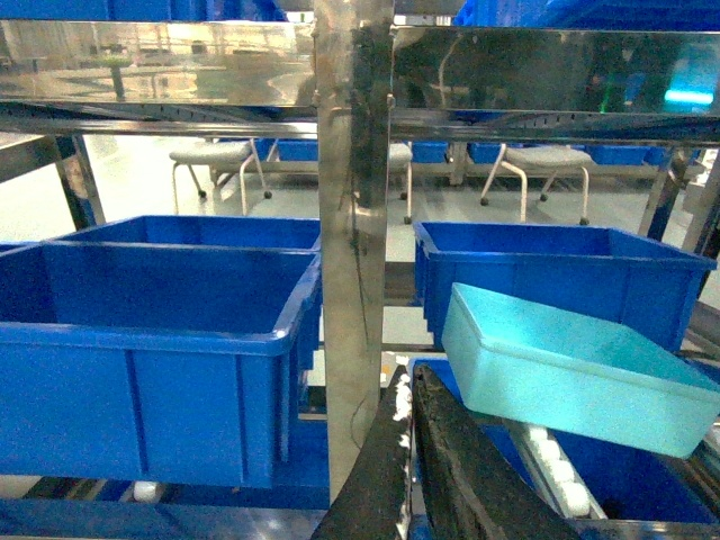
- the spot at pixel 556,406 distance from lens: 55.5 cm
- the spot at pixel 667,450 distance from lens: 56.4 cm
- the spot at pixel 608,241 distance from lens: 108.9 cm
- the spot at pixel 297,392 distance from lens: 54.0 cm
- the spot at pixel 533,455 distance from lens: 54.1 cm
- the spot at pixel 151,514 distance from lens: 42.6 cm
